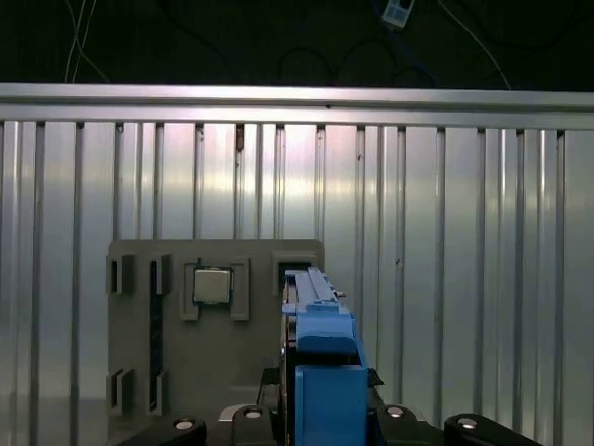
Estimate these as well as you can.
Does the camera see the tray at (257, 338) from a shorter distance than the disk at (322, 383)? No.
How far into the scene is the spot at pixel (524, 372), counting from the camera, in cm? Maybe 39.4 centimetres.
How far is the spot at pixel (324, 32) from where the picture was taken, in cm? 125.0 centimetres.
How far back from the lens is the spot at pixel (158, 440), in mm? Maybe 94 millimetres.
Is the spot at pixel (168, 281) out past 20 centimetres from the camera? Yes.
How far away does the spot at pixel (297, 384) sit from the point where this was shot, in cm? That's 11.2 centimetres.
